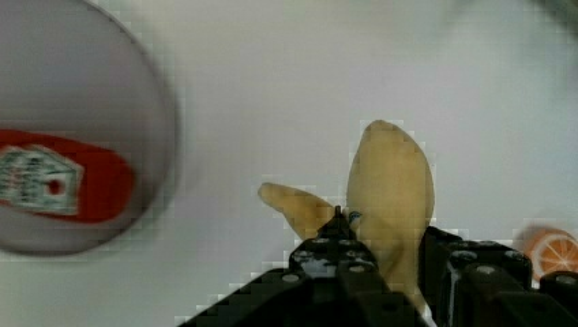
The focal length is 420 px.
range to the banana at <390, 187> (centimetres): 15.8
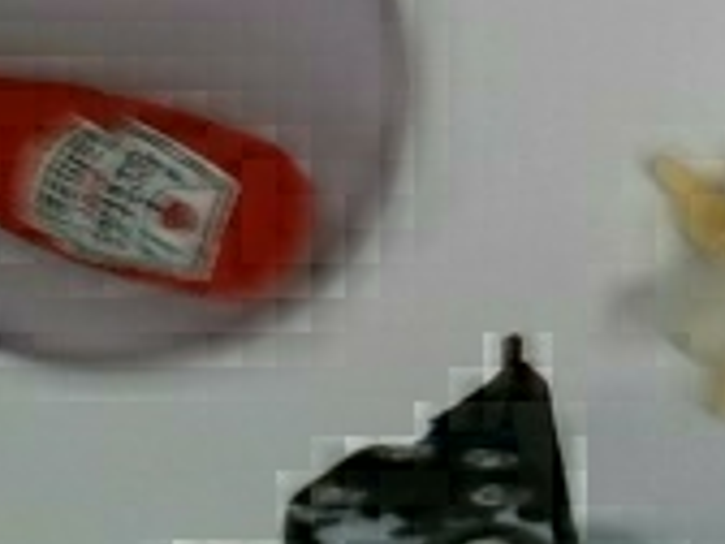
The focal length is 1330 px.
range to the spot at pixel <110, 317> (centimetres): 55.6
